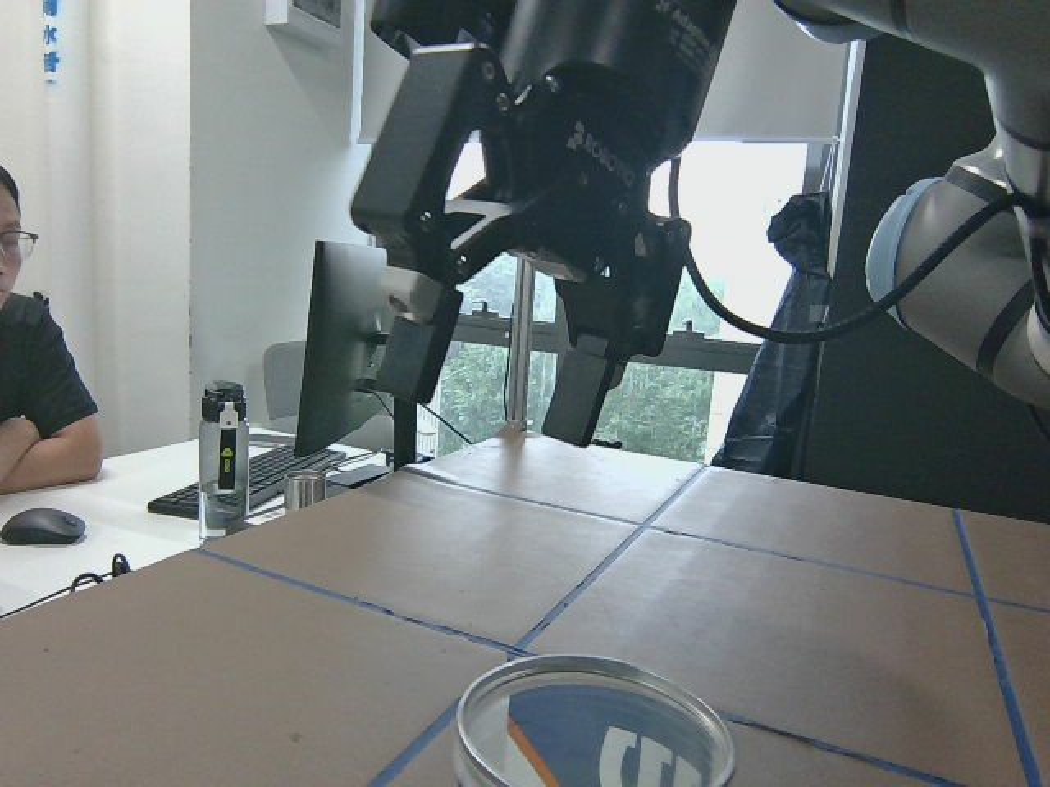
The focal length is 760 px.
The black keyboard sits 1398 millimetres from the camera.
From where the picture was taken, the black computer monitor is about 1194 millimetres away.
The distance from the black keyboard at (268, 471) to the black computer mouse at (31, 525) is 405 millimetres.
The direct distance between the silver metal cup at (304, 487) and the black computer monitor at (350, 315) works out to 285 millimetres.
